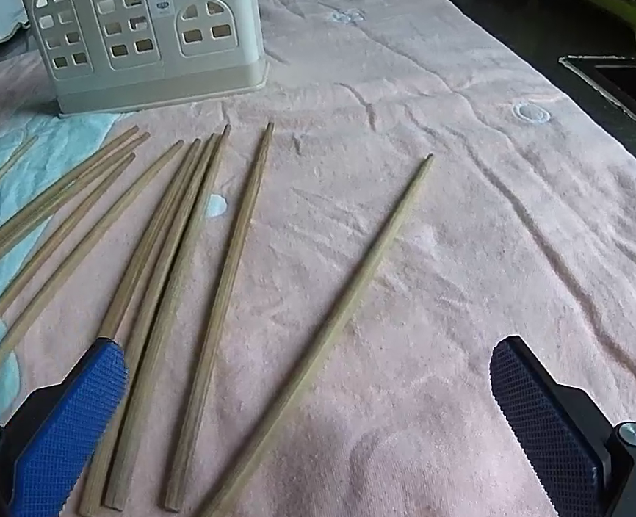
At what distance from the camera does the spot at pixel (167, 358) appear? The camera is 178mm from the spot at pixel (167, 358).
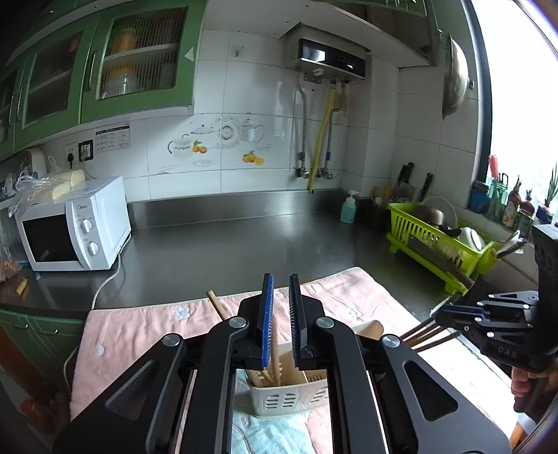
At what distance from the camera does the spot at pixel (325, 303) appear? The camera is 494mm from the spot at pixel (325, 303).
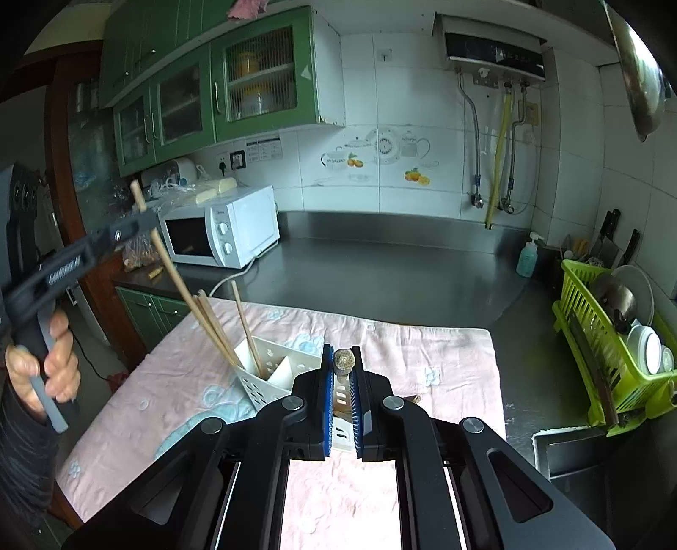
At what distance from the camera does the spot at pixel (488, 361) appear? The camera is 464mm from the spot at pixel (488, 361).
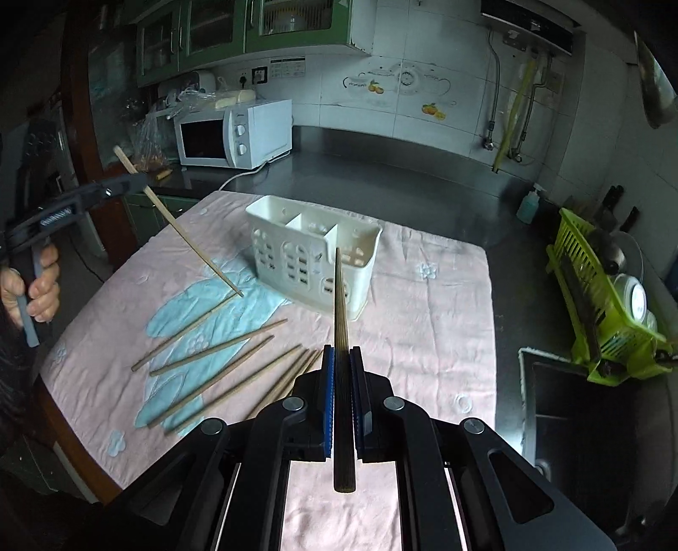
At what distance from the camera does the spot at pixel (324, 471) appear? The camera is 249mm from the spot at pixel (324, 471).
